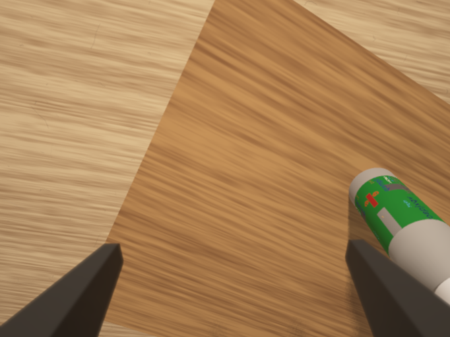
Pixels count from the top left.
**So how far away from us is the bottle near column 416, row 238 in this picture?**
19 cm.

**what sideways move puts the gripper in line with the bottle near column 416, row 238?**
Right 12 cm.

**Which way and how far, horizontally and vertically, to line the fingers up with the point at column 109, row 7?**
Left 9 cm, then up 8 cm.

**Shift needed to aim at the point at column 222, row 43, excluding any forward motion?**
Left 1 cm, then up 6 cm.

**Which way should the end effector shift to line up with the point at column 363, row 198, left or right?**
Right.

